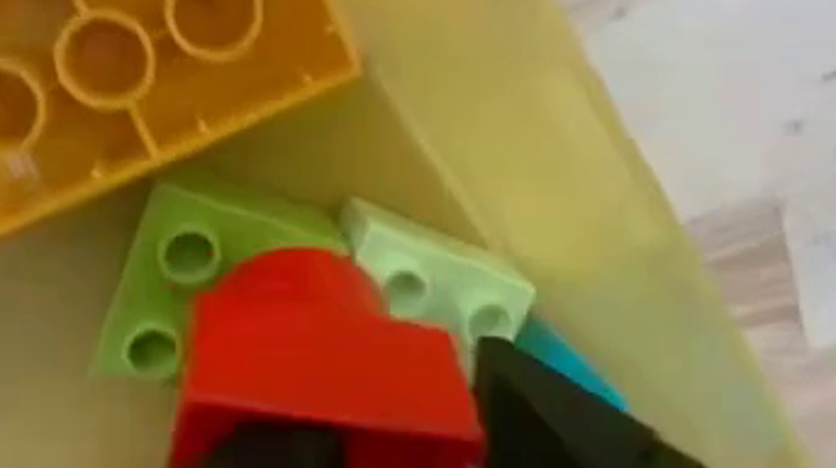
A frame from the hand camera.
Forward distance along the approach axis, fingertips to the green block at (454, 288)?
2.5 centimetres ahead.
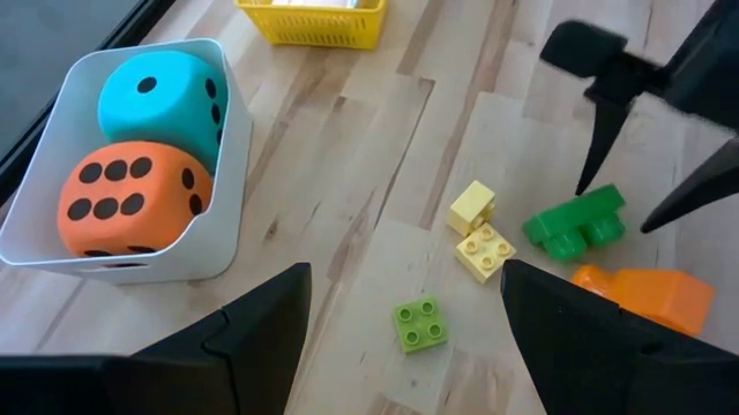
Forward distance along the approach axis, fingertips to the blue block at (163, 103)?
19.8 centimetres ahead.
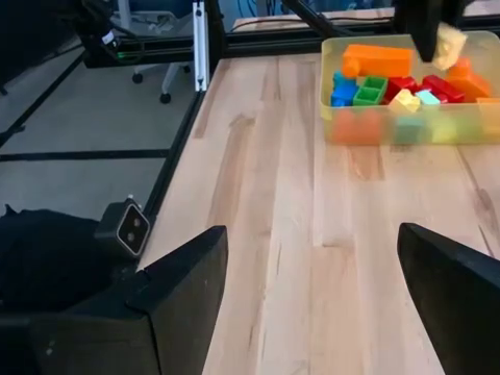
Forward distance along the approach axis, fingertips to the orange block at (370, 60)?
41.5 centimetres ahead.
